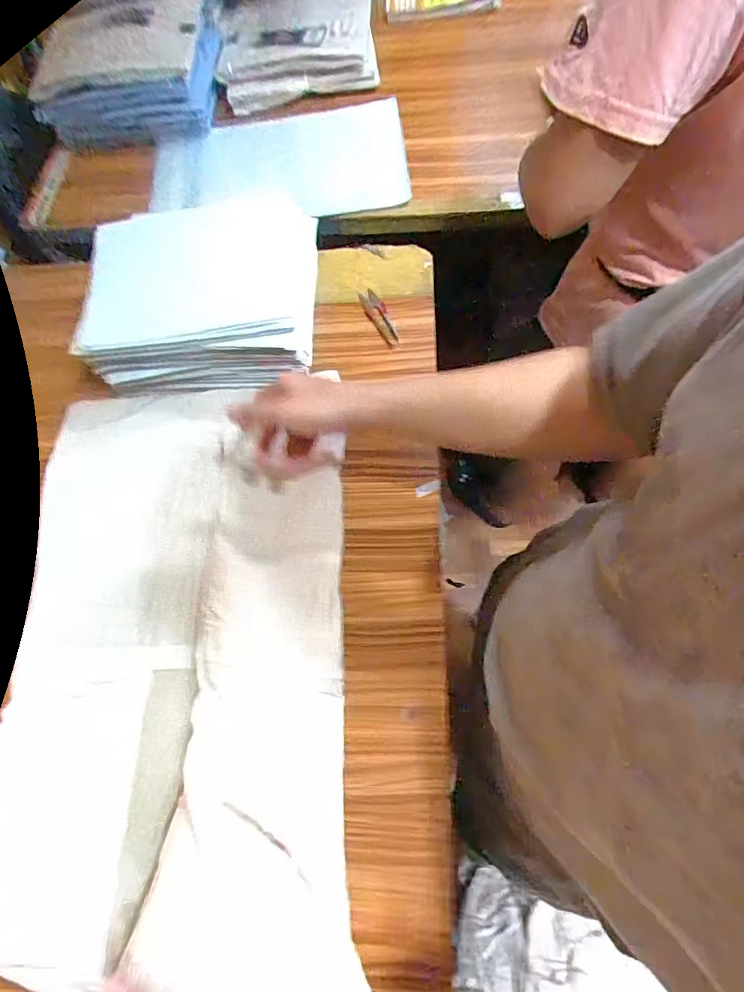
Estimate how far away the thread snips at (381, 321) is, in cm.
66.8
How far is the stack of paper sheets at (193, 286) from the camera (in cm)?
62.4
